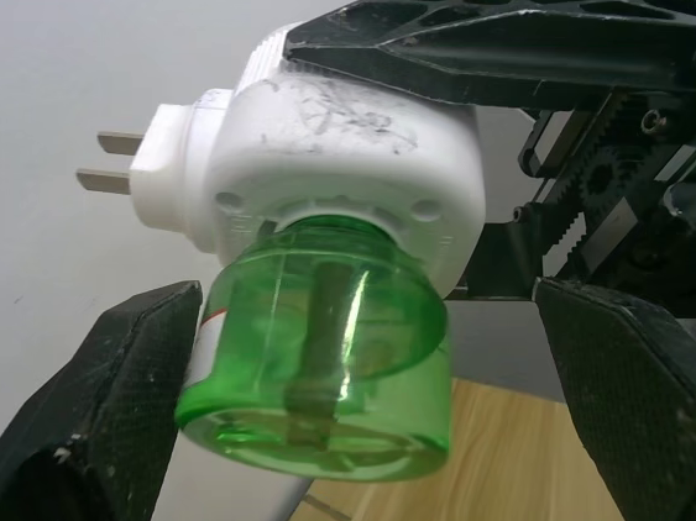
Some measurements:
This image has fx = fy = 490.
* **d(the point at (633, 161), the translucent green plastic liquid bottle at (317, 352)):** 0.076 m.
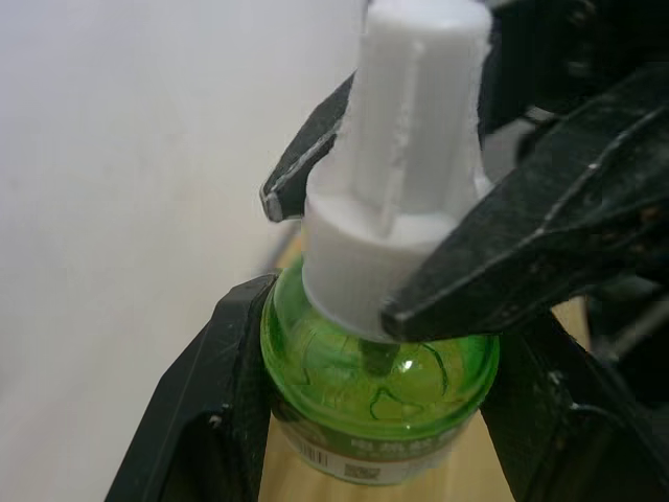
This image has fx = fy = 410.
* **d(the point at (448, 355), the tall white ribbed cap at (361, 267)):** 0.022 m.
